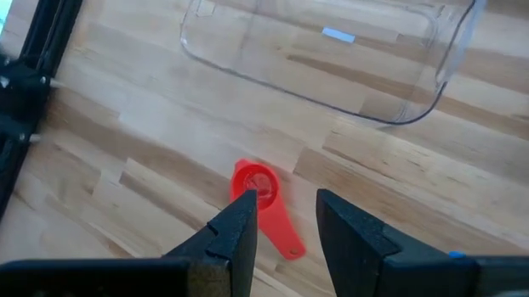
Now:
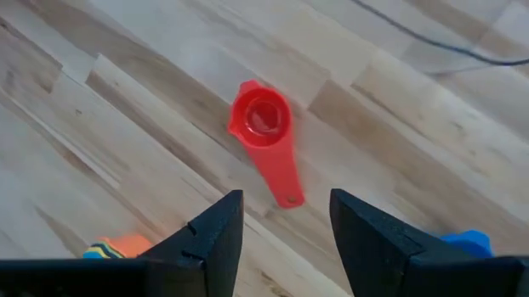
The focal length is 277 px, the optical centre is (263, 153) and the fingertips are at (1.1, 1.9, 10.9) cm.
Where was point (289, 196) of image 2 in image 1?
[292, 249]
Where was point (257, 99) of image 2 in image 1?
[250, 173]
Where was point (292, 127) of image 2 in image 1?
[281, 190]
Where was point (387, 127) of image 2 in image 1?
[359, 176]
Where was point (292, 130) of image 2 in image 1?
[283, 191]
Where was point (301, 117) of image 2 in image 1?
[289, 180]
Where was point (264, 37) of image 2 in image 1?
[249, 124]
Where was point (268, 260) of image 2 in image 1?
out of view
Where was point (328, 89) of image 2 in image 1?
[306, 154]
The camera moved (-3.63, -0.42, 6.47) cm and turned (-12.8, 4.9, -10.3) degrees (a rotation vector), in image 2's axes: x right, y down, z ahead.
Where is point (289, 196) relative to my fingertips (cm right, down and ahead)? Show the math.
In image 1: (292, 249)
Lens distortion: small
With the camera's turn undone = (292, 249) rotated by (12.8, -4.9, 10.3) degrees = (256, 185)
Disparity in x = 256 - 289 = -33 px
Pixels from centre = 256 - 263 = -7 px
Depth = (focal length * move right - pixels from centre * move ahead) / disparity = (277 * (-3.63) - (-7) * 6.47) / (-33) = (-1005.51 - (-45.29)) / (-33) = -960.22 / (-33) = 29.1 cm
Right of the camera = (x - centre x) * depth / focal length = (289 - 263) * 29.1 / 277 = 2.7 cm
Down from the camera = (y - centre y) * depth / focal length = (196 - 153) * 29.1 / 277 = 4.5 cm
From the fingertips = (right, down, depth) - fingertips = (2.7, 4.5, 29.1) - (1.1, 1.9, 10.9) = (1.6, 2.6, 18.2) cm
Is that point where the fingertips would close? no
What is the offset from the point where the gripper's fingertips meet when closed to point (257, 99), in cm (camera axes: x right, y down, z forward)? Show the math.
In image 1: (250, 173)
Lens distortion: small
With the camera's turn undone = (250, 173) rotated by (12.8, -4.9, 10.3) degrees = (228, 106)
Disparity in x = 228 - 257 = -29 px
Pixels from centre = 228 - 263 = -35 px
Depth = (focal length * move right - pixels from centre * move ahead) / disparity = (277 * (-3.63) - (-35) * 6.47) / (-29) = (-1005.51 - (-226.45)) / (-29) = -779.06 / (-29) = 26.9 cm
Right of the camera = (x - centre x) * depth / focal length = (257 - 263) * 26.9 / 277 = -0.6 cm
Down from the camera = (y - centre y) * depth / focal length = (99 - 153) * 26.9 / 277 = -5.2 cm
From the fingertips = (right, down, depth) - fingertips = (-0.6, -5.2, 26.9) - (1.1, 1.9, 10.9) = (-1.7, -7.1, 16.0) cm
Is that point where the fingertips would close? no
